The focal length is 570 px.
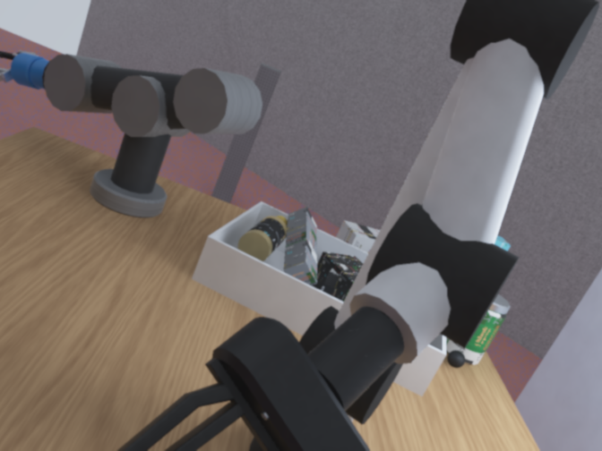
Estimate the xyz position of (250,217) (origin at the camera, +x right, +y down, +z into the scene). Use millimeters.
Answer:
(-92, -14, 1029)

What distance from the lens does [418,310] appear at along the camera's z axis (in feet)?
1.23

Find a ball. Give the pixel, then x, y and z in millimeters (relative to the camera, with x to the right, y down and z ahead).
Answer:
[456,359], at (253, 218, 927)

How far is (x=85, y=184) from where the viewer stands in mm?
1019

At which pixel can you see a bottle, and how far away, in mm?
(264,237), 875 mm

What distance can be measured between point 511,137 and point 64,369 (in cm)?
47.9

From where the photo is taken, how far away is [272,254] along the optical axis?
1.06 m

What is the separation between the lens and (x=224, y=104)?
2.784 ft

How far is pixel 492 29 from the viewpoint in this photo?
1.409 ft

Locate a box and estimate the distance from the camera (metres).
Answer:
[301,247], 0.895 metres

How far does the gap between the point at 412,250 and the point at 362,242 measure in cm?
74.8

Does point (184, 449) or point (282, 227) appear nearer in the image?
point (184, 449)

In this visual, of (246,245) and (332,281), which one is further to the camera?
(332,281)

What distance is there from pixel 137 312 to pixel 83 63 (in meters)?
0.50

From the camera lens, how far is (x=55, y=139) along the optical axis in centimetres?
116.4

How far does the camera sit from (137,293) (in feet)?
2.51

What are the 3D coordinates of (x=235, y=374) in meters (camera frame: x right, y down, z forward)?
(-0.037, 0.084, 0.322)

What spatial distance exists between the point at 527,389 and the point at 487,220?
44.54 inches

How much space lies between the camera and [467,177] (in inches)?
16.15
